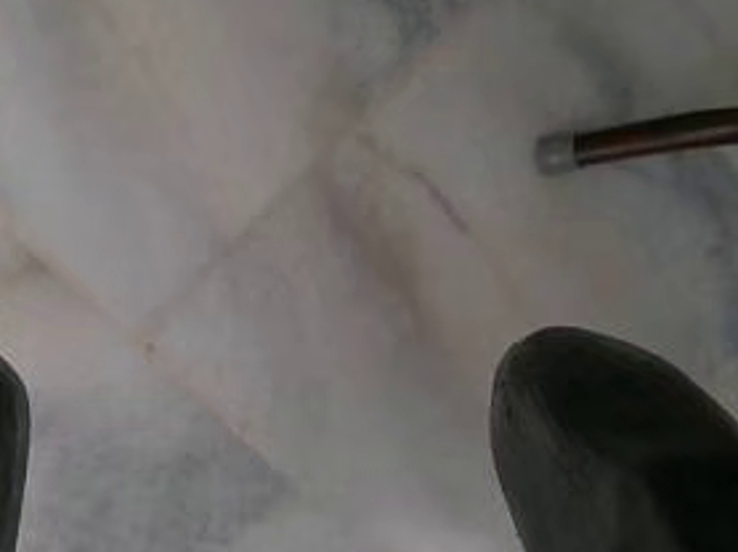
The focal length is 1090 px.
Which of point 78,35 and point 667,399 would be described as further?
point 78,35

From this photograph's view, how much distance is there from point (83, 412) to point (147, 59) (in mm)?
243

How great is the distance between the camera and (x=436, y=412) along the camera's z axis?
2.286ft

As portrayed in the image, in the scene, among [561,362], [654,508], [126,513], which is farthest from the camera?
[126,513]

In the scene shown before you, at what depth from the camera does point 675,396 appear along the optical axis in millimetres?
89

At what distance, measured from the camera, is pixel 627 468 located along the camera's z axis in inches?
3.05

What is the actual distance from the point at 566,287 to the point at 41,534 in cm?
37.2

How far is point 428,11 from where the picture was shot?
30.40 inches

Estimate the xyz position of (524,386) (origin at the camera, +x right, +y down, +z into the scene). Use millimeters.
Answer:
(13, 10, 98)

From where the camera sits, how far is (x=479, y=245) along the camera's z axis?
0.730 meters

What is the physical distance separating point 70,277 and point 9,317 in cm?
4.7

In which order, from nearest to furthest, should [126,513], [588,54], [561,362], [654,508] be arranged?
[654,508], [561,362], [126,513], [588,54]

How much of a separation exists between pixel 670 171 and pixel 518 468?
698mm

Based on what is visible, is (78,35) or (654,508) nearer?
(654,508)

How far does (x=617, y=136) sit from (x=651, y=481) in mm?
663

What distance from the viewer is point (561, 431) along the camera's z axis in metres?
0.088

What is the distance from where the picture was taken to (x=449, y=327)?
2.338 feet

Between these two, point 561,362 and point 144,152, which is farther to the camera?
point 144,152

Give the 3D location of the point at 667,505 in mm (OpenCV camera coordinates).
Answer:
(19, 15, 73)

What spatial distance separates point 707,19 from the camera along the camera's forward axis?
81.8cm

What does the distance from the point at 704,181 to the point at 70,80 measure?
0.430 meters

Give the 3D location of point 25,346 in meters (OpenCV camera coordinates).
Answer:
(-0.219, 0.045, 0.671)

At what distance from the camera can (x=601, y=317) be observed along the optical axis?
730mm
